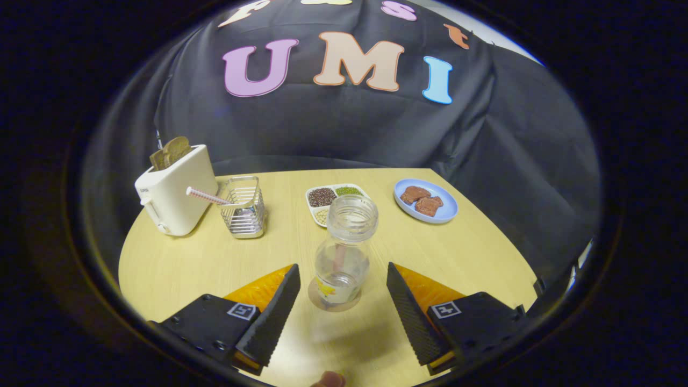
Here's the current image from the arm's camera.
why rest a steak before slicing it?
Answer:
so it keeps its juices
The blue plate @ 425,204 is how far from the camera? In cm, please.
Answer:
43.8
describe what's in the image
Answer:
A fisheye view of two gripper fingers around a clear jar on a light wooden table, with a toaster, wire basket and food dishes behind it and big colorful letters on a dark cloth backdrop.
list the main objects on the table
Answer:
toaster, wire basket, sectioned dish, clear jar, plate of brown food
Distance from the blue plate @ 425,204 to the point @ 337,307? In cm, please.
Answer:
35.7
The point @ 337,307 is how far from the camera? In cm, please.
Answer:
21.2
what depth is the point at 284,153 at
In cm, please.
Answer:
64.2
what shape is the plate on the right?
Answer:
round
